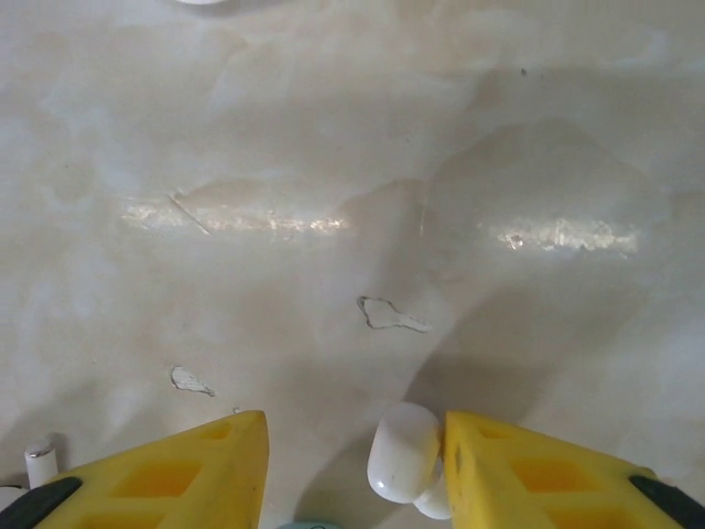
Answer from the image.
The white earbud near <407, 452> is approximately 1.6 cm in width.
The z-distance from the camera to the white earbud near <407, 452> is 9.4 cm.
